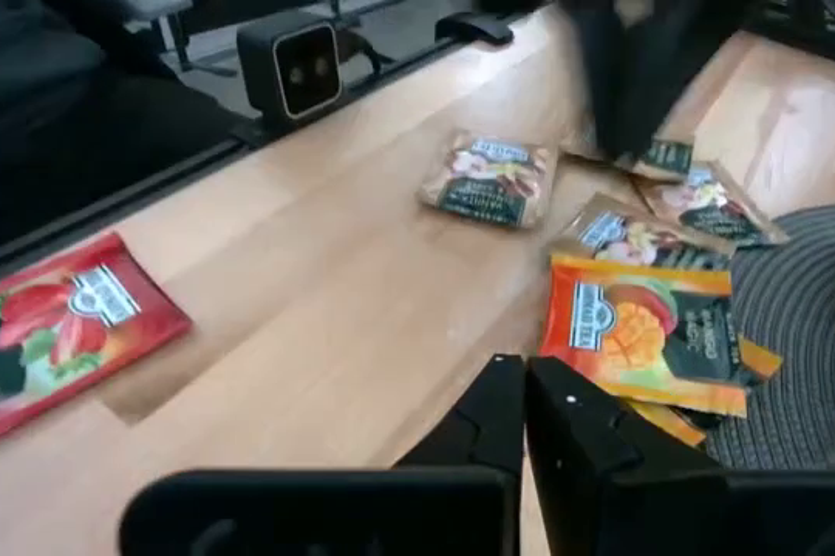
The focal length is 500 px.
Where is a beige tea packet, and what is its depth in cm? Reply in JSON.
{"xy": [614, 232], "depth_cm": 24.6}
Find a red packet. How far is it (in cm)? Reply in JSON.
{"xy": [74, 315], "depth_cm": 17.6}
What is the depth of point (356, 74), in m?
0.33
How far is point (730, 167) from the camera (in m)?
0.32
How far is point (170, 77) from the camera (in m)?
0.76
